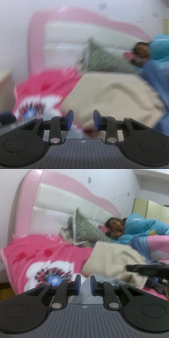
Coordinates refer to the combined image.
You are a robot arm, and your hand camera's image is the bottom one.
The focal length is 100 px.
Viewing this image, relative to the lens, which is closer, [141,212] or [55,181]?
[55,181]

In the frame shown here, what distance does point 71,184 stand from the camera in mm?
687

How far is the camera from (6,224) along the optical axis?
0.486m

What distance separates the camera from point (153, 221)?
0.599 m

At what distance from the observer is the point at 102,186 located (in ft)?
3.448

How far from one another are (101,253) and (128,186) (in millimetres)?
2042

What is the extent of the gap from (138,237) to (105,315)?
0.738 m

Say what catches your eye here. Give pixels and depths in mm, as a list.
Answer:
- pink flowered bedspread (39, 257): 336 mm
- grey-green pillow (85, 230): 663 mm
- person (115, 225): 1059 mm
- beige garment (113, 260): 341 mm
- pink headboard (61, 201): 665 mm

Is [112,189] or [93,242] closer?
[93,242]

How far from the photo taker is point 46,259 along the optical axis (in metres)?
0.351

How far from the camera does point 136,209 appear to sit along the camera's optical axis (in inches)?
75.70

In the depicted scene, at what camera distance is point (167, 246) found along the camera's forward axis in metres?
0.467

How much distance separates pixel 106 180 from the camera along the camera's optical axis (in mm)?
1051

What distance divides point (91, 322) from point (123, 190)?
6.559ft

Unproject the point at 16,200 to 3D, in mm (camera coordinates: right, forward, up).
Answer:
(-455, 464, 355)

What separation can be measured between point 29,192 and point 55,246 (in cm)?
42.3

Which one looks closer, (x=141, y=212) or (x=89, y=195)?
(x=89, y=195)

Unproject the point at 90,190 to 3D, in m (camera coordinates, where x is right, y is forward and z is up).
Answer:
(0.069, 0.933, 0.711)
